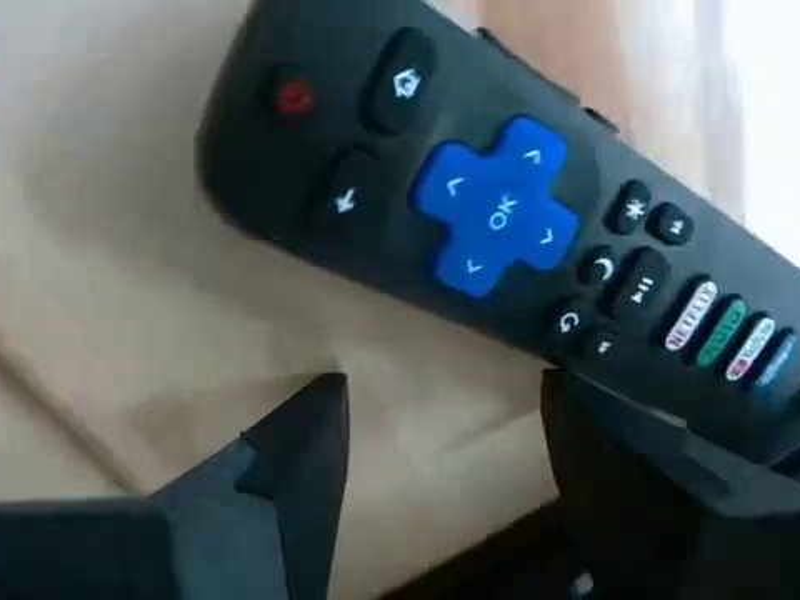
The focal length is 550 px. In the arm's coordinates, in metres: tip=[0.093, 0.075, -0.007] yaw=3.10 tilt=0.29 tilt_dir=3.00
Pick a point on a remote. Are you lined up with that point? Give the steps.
Remote: pixel (499, 217)
Spot straight below the gripper: (458, 392)
Error right in the picture ~ 0.001 m
Error up in the picture ~ 0.037 m
Picture right, in the arm's axes = (cos(yaw), sin(yaw)) = (cos(3.10), sin(3.10)) = (-0.999, 0.042)
Picture up, in the arm's axes = (-sin(yaw), cos(yaw)) = (-0.042, -0.999)
Move = error right * picture right + error up * picture up = 0.001 * (-0.999, 0.042) + 0.037 * (-0.042, -0.999) = (-0.003, -0.037) m
New position = tip + move = (0.093, 0.075) + (-0.003, -0.037) = (0.090, 0.038) m
Distance to move = sqrt((-0.003)**2 + (-0.037)**2) = 0.037 m
Lined up (within 0.02 m)? 0.037 >= 0.02, so no
